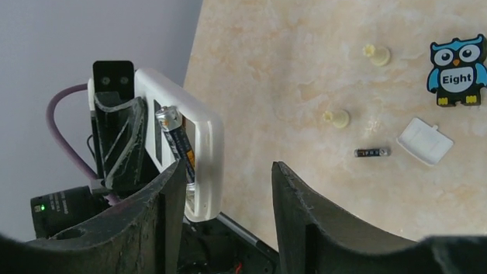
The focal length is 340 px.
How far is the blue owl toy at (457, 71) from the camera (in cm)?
35.6
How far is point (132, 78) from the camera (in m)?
0.345
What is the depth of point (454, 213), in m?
0.343
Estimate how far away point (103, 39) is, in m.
0.653
